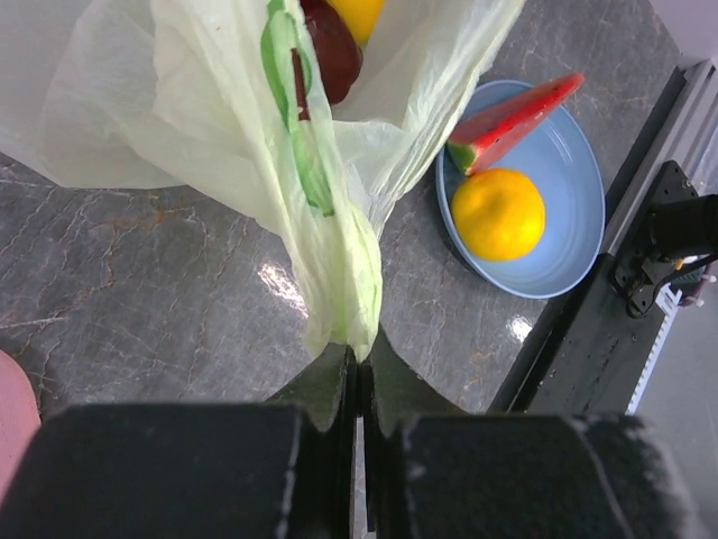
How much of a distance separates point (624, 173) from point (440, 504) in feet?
1.901

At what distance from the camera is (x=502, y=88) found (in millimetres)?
392

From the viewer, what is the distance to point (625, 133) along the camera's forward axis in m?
0.511

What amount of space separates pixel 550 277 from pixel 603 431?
1.363ft

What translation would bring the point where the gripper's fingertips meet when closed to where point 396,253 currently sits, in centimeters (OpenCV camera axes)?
(2.7, -3.3, 20.7)

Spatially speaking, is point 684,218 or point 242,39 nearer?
point 242,39

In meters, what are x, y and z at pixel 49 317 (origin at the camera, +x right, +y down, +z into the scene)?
(-0.181, 0.026, 0.250)

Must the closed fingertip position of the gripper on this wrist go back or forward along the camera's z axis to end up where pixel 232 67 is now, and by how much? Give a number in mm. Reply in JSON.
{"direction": "back", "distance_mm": 25}

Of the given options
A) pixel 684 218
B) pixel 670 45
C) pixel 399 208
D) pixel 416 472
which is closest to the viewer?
pixel 416 472

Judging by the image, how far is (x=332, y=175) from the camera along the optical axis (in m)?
0.130

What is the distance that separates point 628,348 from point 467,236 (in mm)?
259

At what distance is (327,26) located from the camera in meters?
0.275

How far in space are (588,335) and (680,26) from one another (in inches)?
18.56

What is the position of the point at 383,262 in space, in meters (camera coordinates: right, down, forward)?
(0.014, -0.007, 0.349)

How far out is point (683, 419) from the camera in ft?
1.637

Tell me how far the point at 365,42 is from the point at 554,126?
21.5 cm

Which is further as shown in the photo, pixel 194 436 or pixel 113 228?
pixel 113 228

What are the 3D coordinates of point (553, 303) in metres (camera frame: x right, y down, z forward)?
(0.190, 0.033, 0.443)

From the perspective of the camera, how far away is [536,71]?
0.455 metres

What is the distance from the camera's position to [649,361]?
481mm

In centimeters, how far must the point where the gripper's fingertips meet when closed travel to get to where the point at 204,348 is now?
17.3

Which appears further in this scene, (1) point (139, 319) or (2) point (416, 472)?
(1) point (139, 319)

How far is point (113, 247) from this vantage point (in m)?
0.268

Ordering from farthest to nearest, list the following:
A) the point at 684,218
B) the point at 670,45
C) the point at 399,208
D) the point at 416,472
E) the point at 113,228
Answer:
the point at 670,45, the point at 684,218, the point at 399,208, the point at 113,228, the point at 416,472

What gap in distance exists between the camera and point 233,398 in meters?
0.289

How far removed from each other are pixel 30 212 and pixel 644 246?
557mm

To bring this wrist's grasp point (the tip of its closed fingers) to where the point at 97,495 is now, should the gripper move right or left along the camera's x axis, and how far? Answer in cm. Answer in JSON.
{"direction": "left", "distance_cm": 1.7}
